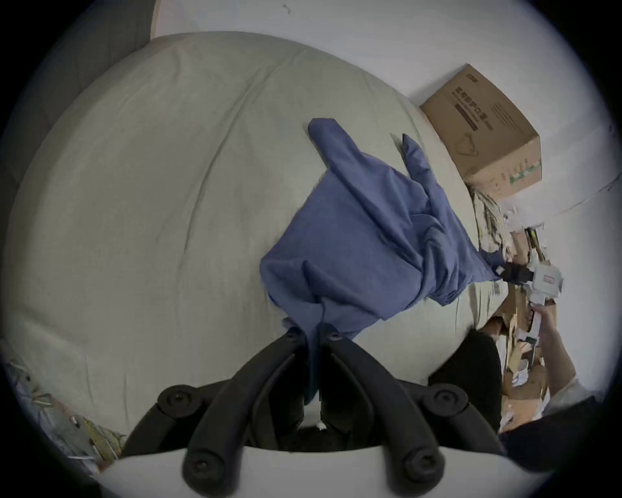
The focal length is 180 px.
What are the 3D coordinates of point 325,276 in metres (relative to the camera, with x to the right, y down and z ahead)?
(0.014, 0.026, 0.178)

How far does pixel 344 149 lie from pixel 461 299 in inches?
15.90

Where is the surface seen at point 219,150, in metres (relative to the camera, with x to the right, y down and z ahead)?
(-0.111, -0.120, 0.184)

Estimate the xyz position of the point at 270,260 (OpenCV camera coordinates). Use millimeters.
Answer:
(-38, 10, 170)

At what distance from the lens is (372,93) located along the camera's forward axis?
0.46m

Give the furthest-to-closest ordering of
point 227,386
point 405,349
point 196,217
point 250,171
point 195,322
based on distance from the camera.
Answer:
point 405,349
point 250,171
point 196,217
point 195,322
point 227,386

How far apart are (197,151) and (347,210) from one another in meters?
0.20

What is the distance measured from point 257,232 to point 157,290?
0.11 metres

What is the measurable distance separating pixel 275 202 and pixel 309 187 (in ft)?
0.17

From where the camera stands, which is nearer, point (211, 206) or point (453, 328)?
point (211, 206)

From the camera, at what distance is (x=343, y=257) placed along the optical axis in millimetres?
202

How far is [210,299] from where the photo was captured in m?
0.14

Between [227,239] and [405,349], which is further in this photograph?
[405,349]

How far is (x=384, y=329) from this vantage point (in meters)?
0.21

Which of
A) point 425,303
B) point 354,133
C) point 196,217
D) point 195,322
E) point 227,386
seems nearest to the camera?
point 227,386

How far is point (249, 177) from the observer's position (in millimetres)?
191

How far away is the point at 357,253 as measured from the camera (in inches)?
8.36

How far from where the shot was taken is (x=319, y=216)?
0.688 feet

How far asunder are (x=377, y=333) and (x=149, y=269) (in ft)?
0.86

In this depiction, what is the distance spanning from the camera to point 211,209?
0.538 feet

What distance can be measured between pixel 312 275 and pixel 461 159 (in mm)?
969

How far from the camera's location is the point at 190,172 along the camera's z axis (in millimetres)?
163

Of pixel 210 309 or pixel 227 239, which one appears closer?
pixel 210 309
